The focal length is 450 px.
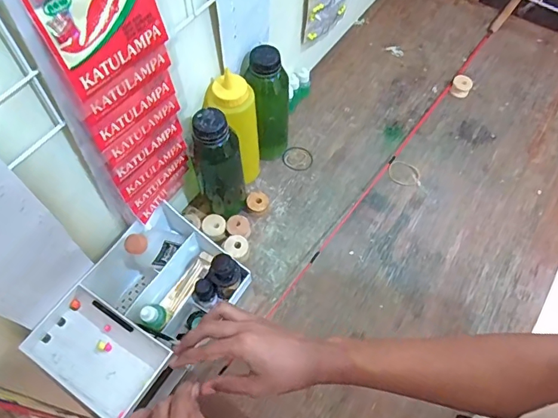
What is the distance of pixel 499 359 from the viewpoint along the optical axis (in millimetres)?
384

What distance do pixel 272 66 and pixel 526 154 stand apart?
46.1 centimetres

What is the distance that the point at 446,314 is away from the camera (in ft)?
2.002

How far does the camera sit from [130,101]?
0.415 m

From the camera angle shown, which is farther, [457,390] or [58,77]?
[457,390]

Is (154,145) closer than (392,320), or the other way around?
(154,145)

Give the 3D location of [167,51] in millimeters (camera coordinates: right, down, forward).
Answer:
(-105, -148, 422)

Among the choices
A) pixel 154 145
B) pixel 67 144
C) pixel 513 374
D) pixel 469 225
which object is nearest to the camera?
pixel 513 374

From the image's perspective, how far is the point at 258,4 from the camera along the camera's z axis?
547 millimetres

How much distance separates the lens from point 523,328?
605 mm

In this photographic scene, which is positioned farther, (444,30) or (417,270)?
(444,30)

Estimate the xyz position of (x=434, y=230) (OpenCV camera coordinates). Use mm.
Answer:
(233, 33, 673)

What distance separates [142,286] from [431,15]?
75.5 cm

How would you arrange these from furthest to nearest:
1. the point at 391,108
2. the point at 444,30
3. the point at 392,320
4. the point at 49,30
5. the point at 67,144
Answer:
the point at 444,30
the point at 391,108
the point at 392,320
the point at 67,144
the point at 49,30

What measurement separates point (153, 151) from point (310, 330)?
30.5cm

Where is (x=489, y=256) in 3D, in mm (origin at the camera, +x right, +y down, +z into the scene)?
(308, 70, 656)

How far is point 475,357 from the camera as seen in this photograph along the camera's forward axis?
0.393 meters

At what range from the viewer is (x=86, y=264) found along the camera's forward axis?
512 millimetres

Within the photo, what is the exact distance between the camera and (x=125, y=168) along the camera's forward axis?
469 mm

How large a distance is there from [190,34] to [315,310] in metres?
0.382

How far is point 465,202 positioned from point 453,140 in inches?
4.66

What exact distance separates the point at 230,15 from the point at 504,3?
0.755 m

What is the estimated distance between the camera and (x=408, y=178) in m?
0.712
